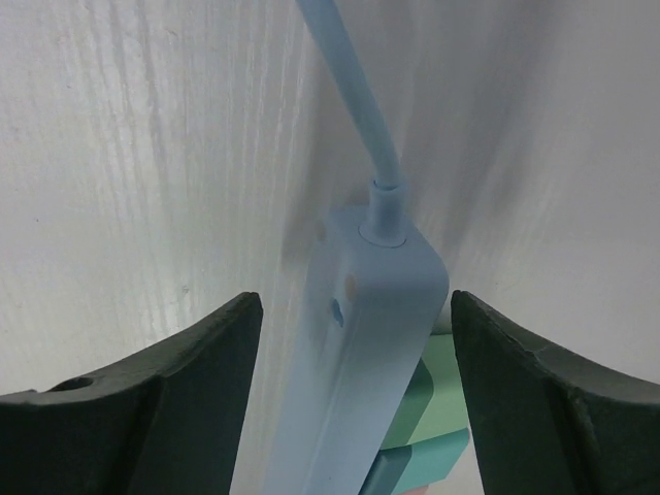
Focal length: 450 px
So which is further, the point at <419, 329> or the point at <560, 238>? The point at <560, 238>.
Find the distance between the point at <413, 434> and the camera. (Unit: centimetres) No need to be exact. Around 17 cm.
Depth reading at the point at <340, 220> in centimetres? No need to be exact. Around 13 cm.
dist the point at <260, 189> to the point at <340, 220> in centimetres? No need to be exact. Around 4 cm.
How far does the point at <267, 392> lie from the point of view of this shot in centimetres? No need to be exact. Around 21 cm.
